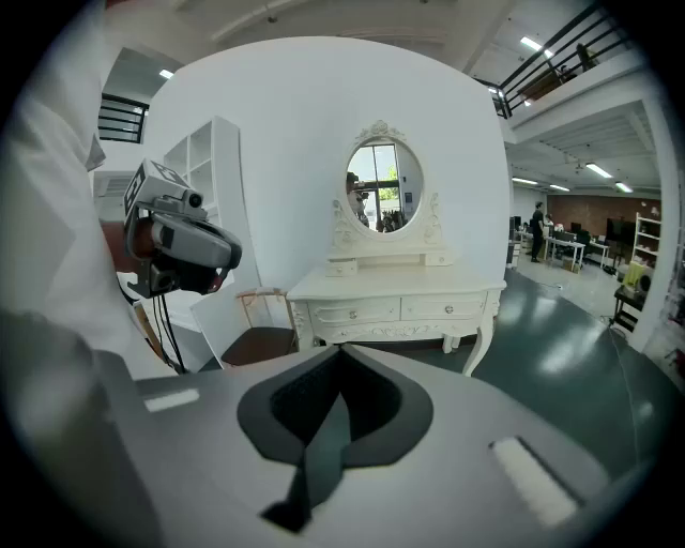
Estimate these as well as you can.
Looking from the camera, how much further away is pixel (241, 231) than pixel (343, 320), in centimeters? 38.2
What's the range from the camera to the dressing table at (398, 284), in centimeters? 69.5
Has pixel (347, 254) got more than 42 centimeters of space between it and the camera? Answer yes or no. Yes.
